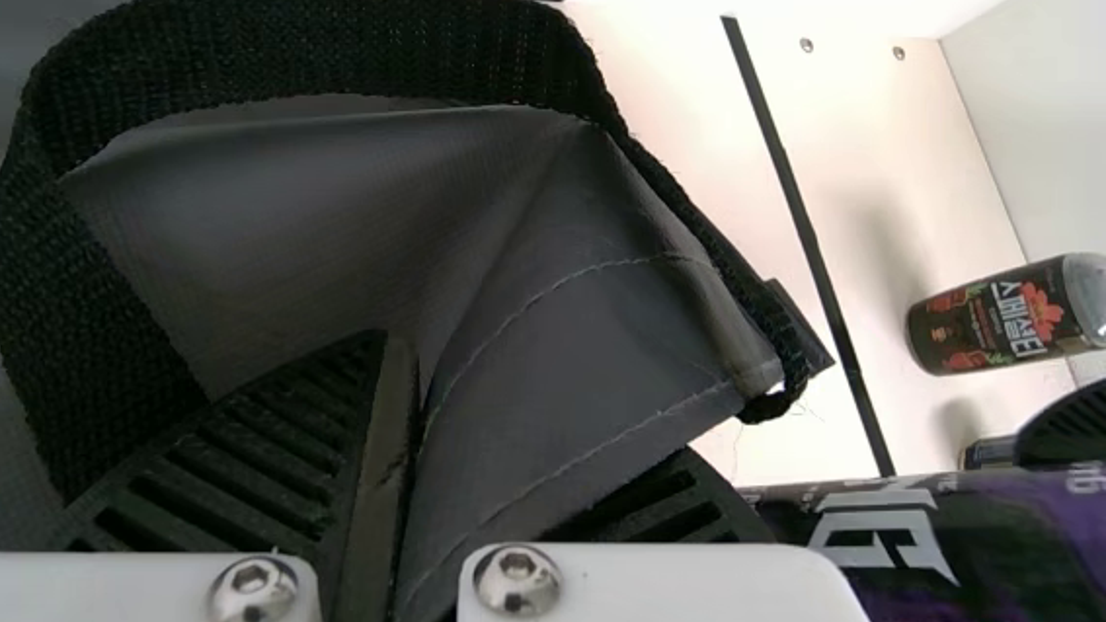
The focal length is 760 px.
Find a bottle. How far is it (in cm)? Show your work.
Location: (1009, 318)
Edge pixels: (1001, 273), (1017, 363)
Size in pixels = sqrt((1017 - 1001)^2 + (363 - 273)^2) = 91 px
Real size: about 6.4 cm
Distance = focal length * real size / size in pixels = 760 * 6.4 / 91 = 53.5 cm
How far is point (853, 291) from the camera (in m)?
0.569
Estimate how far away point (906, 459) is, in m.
0.542
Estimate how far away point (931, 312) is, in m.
0.571
